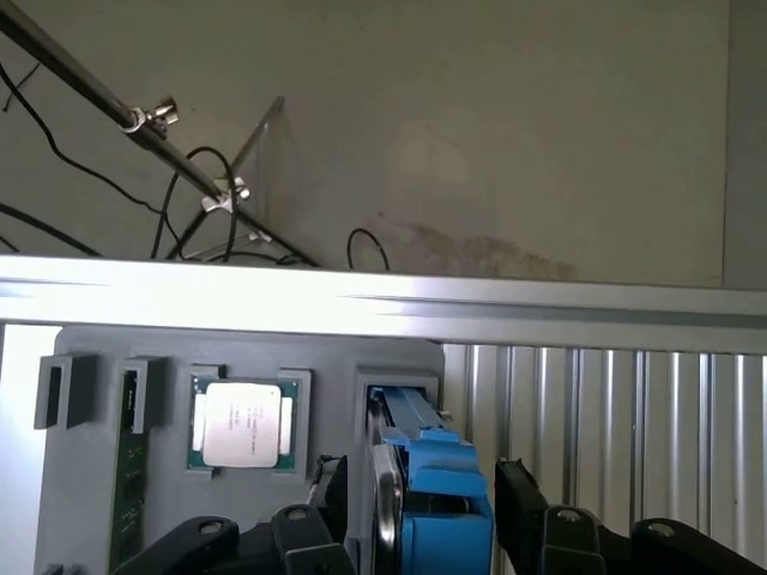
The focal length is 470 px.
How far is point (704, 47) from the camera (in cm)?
121.4
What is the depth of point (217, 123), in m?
1.11
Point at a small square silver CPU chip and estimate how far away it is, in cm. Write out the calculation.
Location: (241, 434)
Endpoints: (242, 382), (242, 466)
Size in the image = 466 - 382 = 84 px
Real size ≈ 4.2 cm
Depth = focal length * real size / size in the image = 470 * 4.2 / 84 = 23.5 cm
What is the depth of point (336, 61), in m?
1.15
